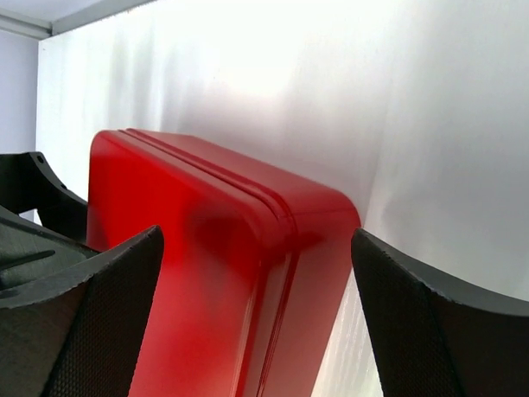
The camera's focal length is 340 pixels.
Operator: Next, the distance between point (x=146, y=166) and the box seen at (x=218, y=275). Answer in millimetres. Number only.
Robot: 80
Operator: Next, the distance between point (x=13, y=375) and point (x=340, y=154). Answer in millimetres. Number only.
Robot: 158
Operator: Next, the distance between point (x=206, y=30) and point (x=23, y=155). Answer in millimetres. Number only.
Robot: 185
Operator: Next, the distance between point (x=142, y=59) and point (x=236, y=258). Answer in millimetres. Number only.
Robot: 277
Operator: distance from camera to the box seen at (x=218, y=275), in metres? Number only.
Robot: 0.14
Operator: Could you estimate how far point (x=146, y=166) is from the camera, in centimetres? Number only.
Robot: 19
